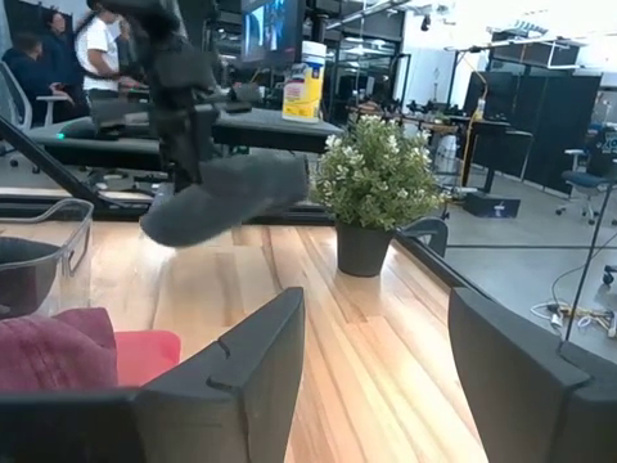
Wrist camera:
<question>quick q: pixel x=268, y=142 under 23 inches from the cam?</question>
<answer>no</answer>
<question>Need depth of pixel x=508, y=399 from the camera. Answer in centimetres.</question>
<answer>Close to 7.3 centimetres.</answer>
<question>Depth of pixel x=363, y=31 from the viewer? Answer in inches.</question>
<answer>It's 190.9 inches away.</answer>
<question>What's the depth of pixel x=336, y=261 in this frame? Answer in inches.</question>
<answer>25.2 inches, roughly.</answer>
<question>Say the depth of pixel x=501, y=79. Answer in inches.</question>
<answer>Around 171.4 inches.</answer>
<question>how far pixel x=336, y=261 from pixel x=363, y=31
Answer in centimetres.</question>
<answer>488.0 centimetres or so.</answer>
